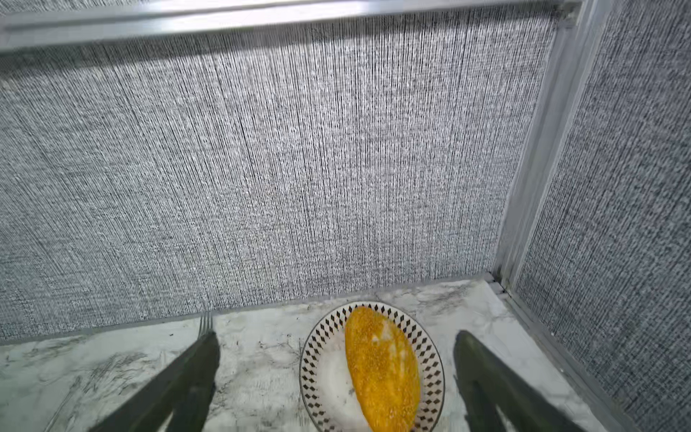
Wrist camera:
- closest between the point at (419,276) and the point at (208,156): point at (208,156)
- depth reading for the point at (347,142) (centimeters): 38.1
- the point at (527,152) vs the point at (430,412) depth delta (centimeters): 9.8
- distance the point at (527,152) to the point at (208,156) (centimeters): 52.0
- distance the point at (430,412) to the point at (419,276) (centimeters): 22.0
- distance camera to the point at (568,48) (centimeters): 32.2
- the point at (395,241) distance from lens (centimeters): 45.6
